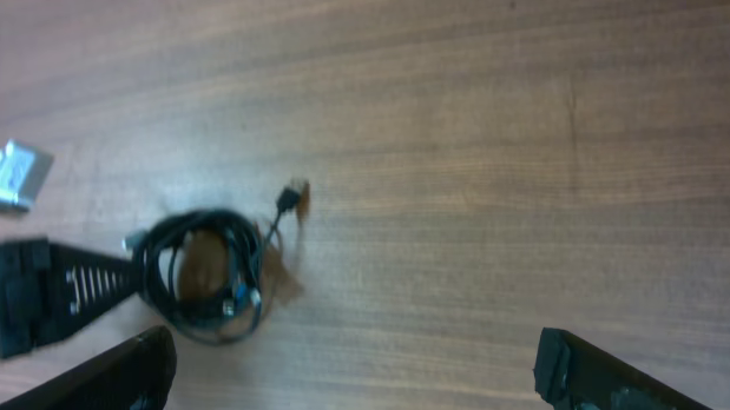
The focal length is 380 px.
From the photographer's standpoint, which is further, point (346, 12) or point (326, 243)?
point (346, 12)

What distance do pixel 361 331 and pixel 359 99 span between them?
189 mm

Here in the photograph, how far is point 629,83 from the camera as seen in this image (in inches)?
10.68

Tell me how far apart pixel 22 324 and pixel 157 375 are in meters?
0.19

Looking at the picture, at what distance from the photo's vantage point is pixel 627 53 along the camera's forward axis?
0.910ft

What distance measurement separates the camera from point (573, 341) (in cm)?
8.5

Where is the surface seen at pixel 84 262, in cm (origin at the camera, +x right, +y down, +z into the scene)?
(-19.2, 3.9, 25.7)

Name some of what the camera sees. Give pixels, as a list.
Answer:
- cables (201, 278)

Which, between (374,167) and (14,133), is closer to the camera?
(374,167)

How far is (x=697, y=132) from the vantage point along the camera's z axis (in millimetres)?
251

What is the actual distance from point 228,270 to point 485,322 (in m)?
0.20

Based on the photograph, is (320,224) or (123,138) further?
(123,138)

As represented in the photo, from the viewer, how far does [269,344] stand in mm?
288

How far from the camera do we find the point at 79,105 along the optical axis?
0.43 metres

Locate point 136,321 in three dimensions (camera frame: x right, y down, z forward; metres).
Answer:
(-0.198, 0.100, 0.326)

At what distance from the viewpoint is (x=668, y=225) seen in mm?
240

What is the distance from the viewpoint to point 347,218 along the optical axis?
0.30m

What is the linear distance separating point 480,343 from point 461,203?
97 millimetres
